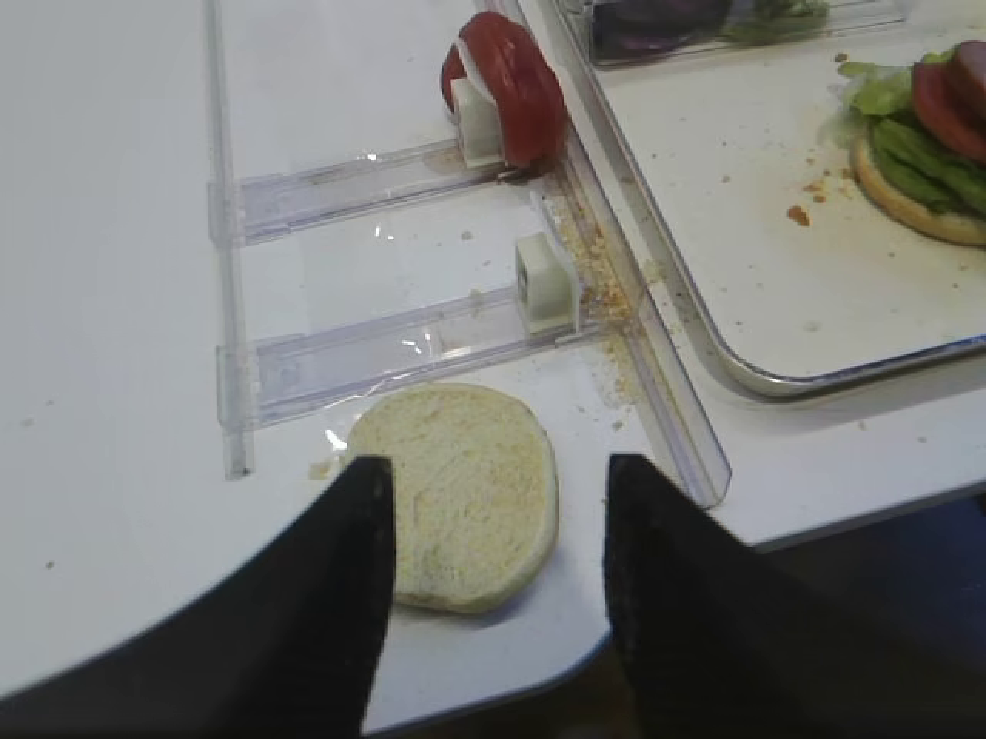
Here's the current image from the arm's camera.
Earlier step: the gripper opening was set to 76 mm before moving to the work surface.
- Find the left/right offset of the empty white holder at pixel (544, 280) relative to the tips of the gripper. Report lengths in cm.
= right: 2
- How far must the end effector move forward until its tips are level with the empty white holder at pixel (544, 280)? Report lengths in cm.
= 18
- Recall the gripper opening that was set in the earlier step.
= 76 mm
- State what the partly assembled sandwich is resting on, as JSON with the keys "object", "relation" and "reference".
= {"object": "partly assembled sandwich", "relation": "on", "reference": "tray"}
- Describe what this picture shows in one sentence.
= A dark two-fingered gripper is held over a round piece of bread on a white surface, with a clear plastic rack holding a red item behind it and a partly assembled sandwich on a tray to the right.
